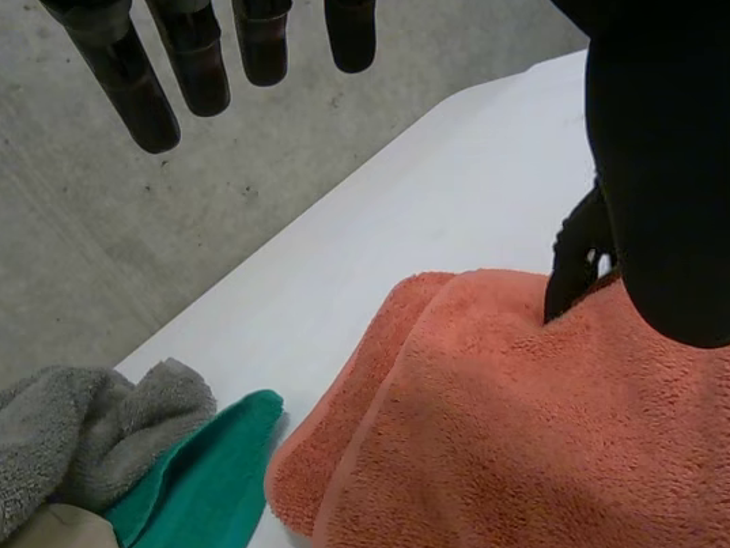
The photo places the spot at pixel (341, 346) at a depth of 41 cm.
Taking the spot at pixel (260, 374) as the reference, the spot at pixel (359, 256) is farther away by 10 cm.
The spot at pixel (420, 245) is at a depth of 49 cm.
